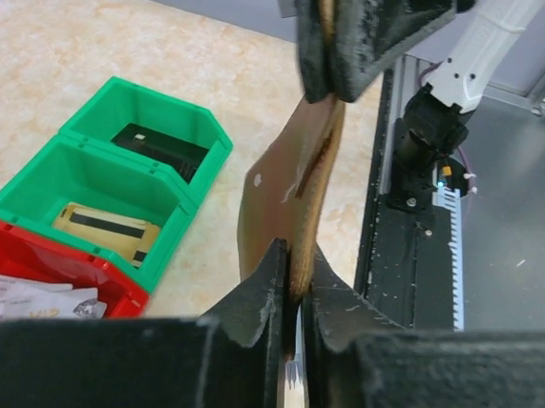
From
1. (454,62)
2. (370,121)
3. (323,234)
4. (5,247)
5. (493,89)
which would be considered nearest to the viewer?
(5,247)

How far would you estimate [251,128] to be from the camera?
2.158 feet

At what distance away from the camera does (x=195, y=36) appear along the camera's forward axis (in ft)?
2.53

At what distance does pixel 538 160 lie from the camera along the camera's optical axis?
0.72 metres

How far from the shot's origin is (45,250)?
1.366 feet

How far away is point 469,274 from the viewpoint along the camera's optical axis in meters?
0.55

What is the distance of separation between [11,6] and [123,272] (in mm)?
611

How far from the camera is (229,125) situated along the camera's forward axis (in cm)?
65.4

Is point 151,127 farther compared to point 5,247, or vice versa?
point 151,127

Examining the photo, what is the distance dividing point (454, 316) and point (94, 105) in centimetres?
53.0

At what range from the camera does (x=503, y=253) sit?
582 mm

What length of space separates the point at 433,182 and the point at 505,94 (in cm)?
33.9

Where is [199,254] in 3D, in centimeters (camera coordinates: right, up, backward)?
(-9.0, -6.2, -51.8)

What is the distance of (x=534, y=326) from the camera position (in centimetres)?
52.0

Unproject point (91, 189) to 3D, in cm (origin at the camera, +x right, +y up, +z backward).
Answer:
(-23.3, 1.9, -54.1)

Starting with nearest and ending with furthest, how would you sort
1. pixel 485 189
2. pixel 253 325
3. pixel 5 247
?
pixel 253 325, pixel 5 247, pixel 485 189

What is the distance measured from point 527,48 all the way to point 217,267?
71.7cm

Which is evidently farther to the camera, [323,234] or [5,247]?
[323,234]

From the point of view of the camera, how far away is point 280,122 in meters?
0.68

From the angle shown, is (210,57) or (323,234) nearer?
(323,234)

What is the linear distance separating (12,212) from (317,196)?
0.44 metres

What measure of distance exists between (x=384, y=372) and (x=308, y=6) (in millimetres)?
88

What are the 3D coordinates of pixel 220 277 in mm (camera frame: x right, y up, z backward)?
(-63, -89, -504)
